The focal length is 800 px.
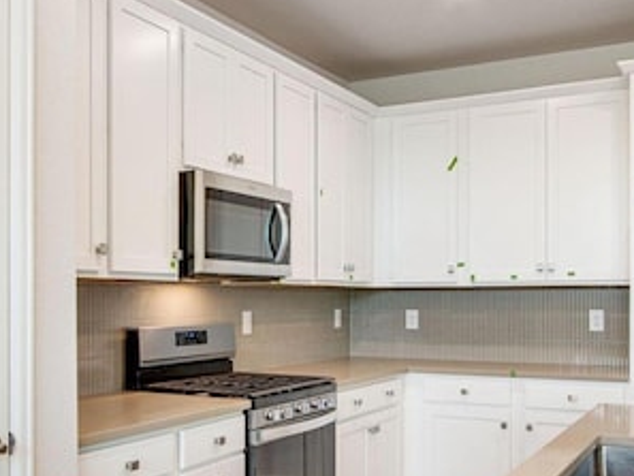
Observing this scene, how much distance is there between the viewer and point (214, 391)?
2.98m

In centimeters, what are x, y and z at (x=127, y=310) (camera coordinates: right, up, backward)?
(-77, -29, -316)

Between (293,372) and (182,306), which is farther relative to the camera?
(293,372)

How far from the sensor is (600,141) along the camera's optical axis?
4285 mm

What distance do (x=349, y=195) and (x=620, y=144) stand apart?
1.38 meters

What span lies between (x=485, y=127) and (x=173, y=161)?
7.11 feet

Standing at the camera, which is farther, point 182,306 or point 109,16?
point 182,306

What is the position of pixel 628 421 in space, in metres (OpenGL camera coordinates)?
(0.86, -0.51, -2.24)

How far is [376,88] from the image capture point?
5211 millimetres

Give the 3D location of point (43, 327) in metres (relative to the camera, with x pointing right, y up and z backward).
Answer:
(-0.67, -0.22, -1.89)

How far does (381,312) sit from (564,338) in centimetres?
112

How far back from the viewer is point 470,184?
15.0ft

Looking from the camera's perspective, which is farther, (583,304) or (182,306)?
(583,304)

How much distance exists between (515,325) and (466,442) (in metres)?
0.87

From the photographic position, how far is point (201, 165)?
312 centimetres

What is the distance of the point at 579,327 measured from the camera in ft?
15.0

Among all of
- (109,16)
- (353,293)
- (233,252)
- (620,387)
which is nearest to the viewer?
(109,16)

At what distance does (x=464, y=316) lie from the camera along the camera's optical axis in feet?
16.0

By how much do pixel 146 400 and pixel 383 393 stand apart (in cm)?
156

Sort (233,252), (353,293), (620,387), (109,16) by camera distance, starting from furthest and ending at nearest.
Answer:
(353,293) > (620,387) > (233,252) > (109,16)

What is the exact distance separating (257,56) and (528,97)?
166 cm

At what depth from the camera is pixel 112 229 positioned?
2625 mm

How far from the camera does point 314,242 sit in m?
4.01
